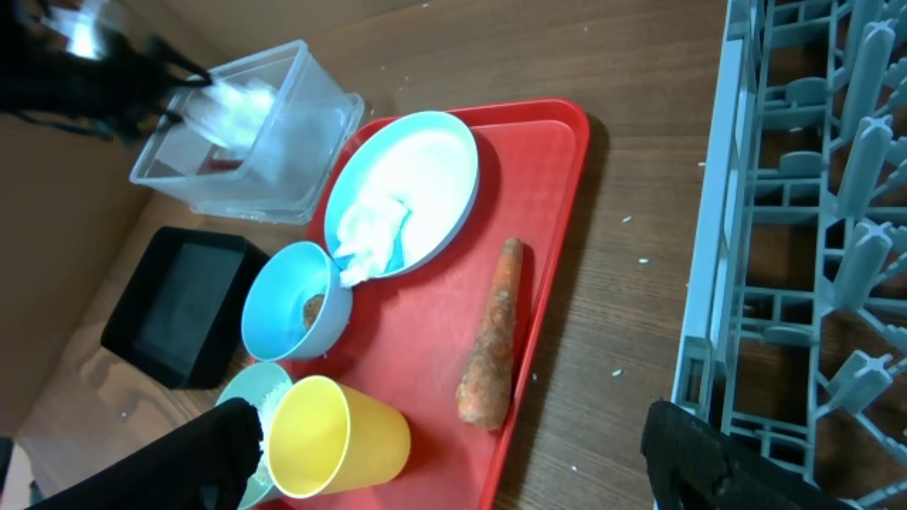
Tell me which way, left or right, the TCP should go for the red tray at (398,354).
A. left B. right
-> A
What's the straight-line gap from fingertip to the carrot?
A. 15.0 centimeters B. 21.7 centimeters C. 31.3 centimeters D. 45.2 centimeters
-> B
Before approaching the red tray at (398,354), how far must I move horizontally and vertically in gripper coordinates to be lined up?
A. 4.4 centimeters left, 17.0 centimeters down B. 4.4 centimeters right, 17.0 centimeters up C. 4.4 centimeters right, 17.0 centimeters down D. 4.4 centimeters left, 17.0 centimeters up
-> A
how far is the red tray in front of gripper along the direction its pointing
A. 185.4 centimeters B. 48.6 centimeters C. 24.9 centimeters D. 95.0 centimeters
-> C
